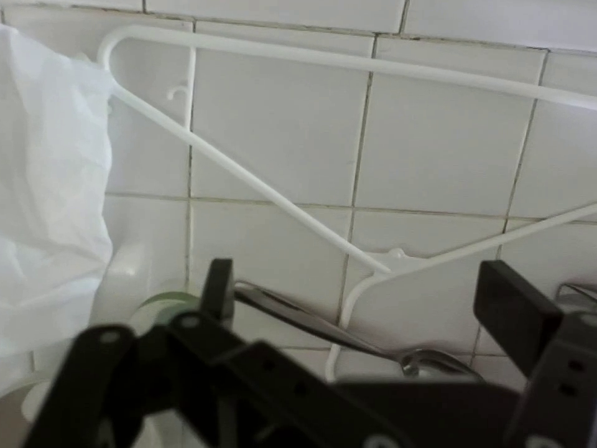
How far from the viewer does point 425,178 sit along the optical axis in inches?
12.42

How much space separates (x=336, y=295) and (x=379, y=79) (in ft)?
0.498

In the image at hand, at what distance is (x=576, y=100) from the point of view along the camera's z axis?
310 millimetres

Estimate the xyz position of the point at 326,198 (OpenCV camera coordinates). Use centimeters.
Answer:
(1.9, -1.8, 31.2)

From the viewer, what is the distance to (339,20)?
278 millimetres

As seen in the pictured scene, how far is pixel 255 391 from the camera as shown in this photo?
8.4 centimetres

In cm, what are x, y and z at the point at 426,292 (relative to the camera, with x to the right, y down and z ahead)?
(9.4, 5.0, 34.4)

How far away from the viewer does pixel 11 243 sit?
29.0cm

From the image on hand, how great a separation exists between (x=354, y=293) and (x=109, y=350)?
248 mm

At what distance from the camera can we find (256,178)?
11.87 inches

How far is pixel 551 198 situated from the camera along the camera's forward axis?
13.02 inches

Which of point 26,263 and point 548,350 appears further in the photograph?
point 26,263

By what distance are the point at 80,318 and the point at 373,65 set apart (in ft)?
0.870

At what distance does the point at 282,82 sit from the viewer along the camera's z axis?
285 millimetres

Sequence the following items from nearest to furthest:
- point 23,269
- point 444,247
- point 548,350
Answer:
point 548,350 → point 23,269 → point 444,247

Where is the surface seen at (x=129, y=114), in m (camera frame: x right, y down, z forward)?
(-0.106, -0.069, 0.281)

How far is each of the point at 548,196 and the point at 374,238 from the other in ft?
0.407

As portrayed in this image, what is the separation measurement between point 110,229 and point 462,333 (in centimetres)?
27.2

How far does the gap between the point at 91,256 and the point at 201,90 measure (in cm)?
13.5

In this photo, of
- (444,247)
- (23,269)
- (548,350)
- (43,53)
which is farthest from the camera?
(444,247)

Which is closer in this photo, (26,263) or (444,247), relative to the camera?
(26,263)

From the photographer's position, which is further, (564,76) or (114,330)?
(564,76)

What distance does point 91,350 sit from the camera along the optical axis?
0.100 m
